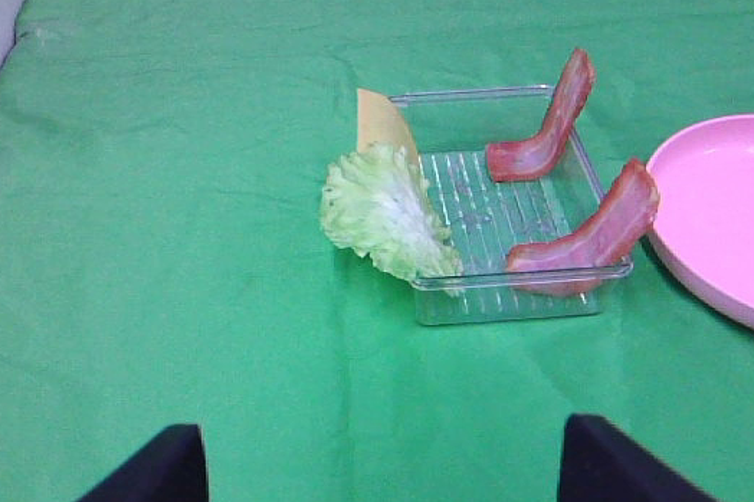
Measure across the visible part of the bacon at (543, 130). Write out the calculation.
Actual size ≈ 10.2 cm
Edges: (498, 180), (595, 74)
Apparent size = √((595 - 498)² + (180 - 74)²) = 144 px
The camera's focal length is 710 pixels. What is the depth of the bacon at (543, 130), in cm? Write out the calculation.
Distance from the camera = focal length × actual size / apparent size = 710 × 10.2 / 144 = 50.3 cm
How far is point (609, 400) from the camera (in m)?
0.413
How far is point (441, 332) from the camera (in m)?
0.446
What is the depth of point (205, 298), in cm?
46.6
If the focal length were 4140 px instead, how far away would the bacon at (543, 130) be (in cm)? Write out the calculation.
Distance from the camera = focal length × actual size / apparent size = 4140 × 10.2 / 144 = 293.2 cm
